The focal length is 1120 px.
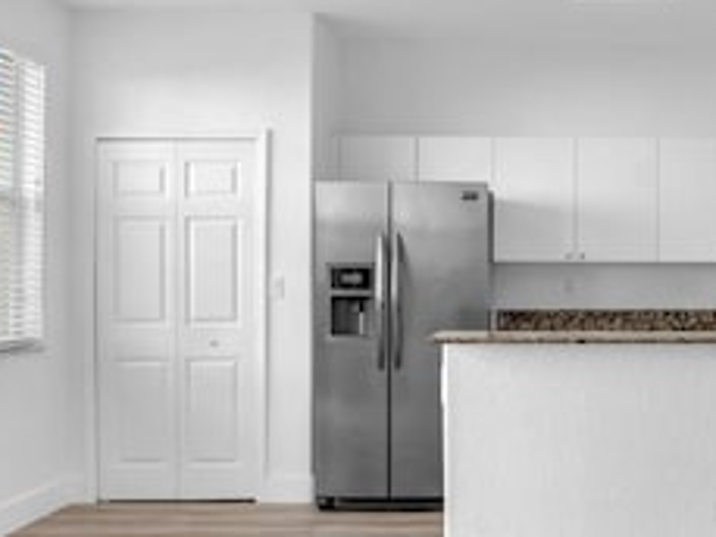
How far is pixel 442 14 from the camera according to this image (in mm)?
5910

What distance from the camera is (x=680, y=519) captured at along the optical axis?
3334 millimetres

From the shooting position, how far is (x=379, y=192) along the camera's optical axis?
5909mm

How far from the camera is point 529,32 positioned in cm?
630

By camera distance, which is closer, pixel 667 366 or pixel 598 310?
pixel 667 366

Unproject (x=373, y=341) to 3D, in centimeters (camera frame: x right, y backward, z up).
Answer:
(10, -588, -39)

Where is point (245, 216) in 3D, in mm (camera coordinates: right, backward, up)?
(-563, -6121, 268)

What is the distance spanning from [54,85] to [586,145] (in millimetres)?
2776

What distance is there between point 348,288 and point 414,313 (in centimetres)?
37

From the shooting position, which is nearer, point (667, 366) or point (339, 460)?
point (667, 366)

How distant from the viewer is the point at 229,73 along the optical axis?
610cm

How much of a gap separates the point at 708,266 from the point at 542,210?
1.05 m

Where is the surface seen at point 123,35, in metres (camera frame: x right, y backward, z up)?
(-1.18, -6.19, 1.21)

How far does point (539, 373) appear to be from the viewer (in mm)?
3428

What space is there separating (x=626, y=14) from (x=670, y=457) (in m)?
3.08

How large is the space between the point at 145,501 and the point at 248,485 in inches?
21.2

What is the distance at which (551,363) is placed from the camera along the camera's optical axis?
342cm

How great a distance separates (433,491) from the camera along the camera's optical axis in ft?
18.9

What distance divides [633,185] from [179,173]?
244 centimetres

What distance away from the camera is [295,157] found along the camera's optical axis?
19.8 feet

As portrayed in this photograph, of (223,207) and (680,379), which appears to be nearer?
(680,379)
